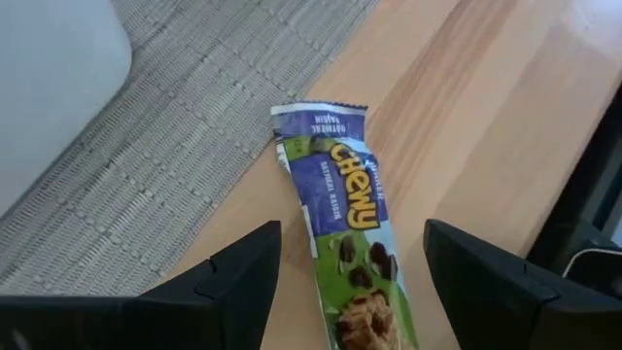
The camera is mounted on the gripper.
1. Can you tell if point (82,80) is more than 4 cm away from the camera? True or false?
True
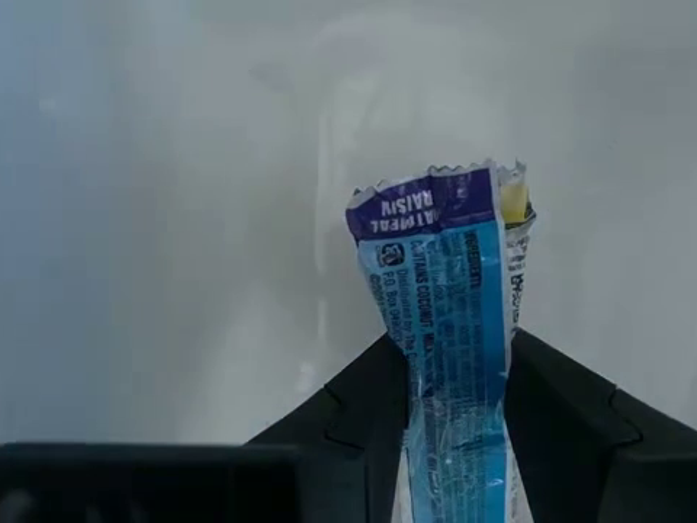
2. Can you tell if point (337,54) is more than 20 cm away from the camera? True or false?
False
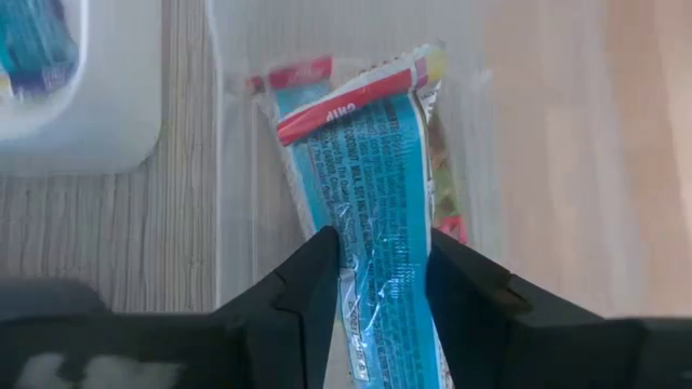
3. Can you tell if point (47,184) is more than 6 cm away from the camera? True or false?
True
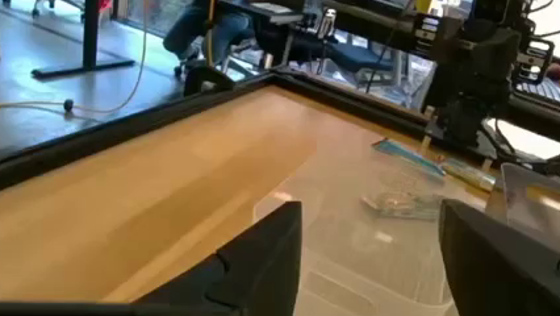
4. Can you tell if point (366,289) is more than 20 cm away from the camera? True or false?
True
